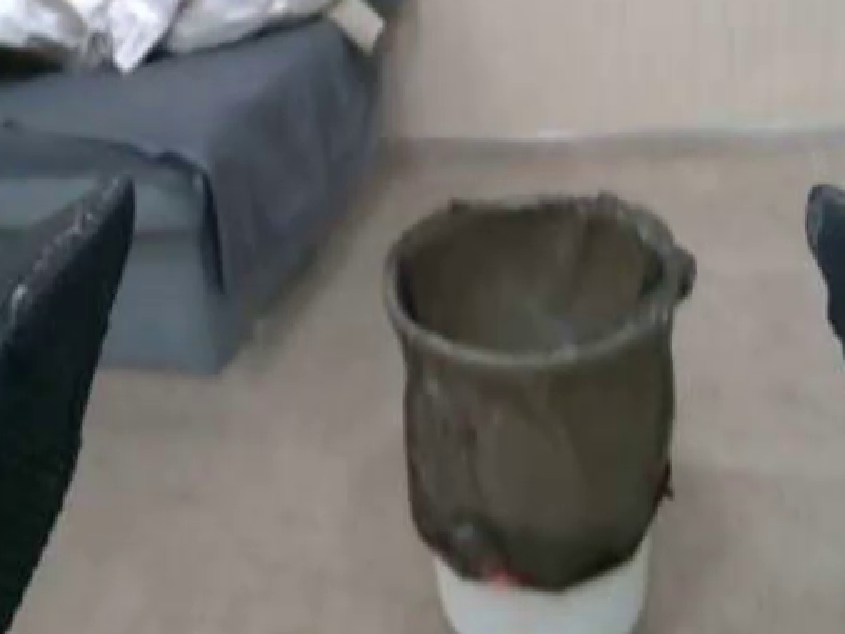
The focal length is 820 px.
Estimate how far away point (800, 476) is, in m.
0.836
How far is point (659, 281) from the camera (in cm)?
68.3
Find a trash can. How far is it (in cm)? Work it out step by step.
Pixel: (540, 426)
Edge pixels: (405, 436), (670, 436)
Span in pixels = 670 - 405 = 265 px
Actual span ≈ 20.9 cm
Depth = focal length * actual span / span in pixels = 820 * 20.9 / 265 = 64.7 cm
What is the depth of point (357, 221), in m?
1.473
